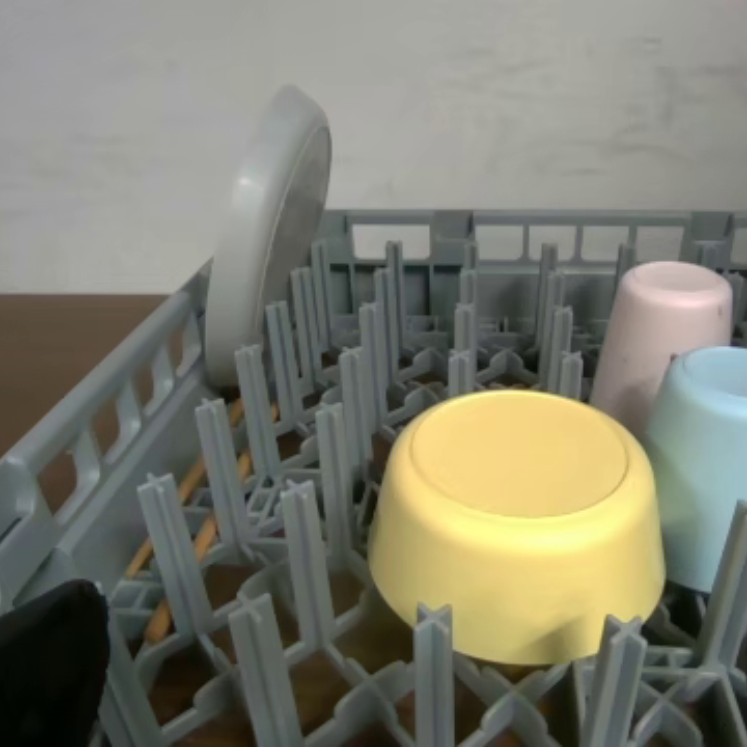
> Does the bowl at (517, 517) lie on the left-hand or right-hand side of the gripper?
Right
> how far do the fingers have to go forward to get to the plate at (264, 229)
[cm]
~26.7 cm
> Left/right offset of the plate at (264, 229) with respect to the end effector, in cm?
8.2 cm to the left
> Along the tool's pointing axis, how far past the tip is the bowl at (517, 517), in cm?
~10.7 cm
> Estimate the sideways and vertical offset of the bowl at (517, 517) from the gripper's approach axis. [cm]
3.0 cm to the right, 6.3 cm down
